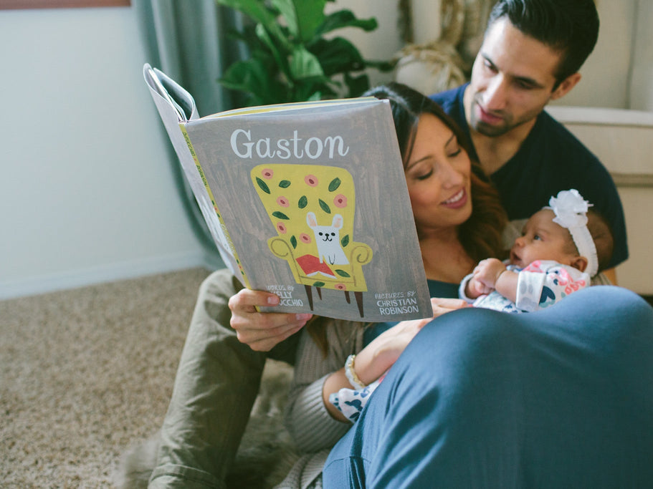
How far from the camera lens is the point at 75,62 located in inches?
64.5

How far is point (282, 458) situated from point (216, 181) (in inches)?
23.3

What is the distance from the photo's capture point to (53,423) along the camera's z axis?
1.13 m

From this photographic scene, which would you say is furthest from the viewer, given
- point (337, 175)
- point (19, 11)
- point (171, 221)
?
point (171, 221)

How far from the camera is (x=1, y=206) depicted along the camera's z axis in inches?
66.0

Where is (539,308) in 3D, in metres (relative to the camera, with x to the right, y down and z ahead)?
(0.35, 0.11, 0.82)

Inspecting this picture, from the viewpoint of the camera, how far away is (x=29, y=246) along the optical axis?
5.73 ft

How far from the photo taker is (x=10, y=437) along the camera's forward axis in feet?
3.55

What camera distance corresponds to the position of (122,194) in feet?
5.94

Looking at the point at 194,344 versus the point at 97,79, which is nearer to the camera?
the point at 194,344

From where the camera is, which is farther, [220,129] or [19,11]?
[19,11]

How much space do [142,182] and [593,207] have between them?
1.48 meters

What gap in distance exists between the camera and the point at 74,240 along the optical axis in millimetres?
1793

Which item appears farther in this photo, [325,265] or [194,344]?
[194,344]

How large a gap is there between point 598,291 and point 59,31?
68.1 inches

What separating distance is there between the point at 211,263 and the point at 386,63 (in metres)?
0.98

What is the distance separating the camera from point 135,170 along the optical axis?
180 cm

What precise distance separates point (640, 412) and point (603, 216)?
24.0 inches

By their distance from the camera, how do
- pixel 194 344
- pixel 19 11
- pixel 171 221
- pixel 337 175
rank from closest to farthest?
1. pixel 337 175
2. pixel 194 344
3. pixel 19 11
4. pixel 171 221

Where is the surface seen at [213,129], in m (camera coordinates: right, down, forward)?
(-0.13, -0.13, 0.56)

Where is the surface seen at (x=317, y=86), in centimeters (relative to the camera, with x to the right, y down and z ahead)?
(-3, -51, 159)

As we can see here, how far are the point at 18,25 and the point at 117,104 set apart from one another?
36 centimetres

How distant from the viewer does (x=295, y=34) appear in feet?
4.85
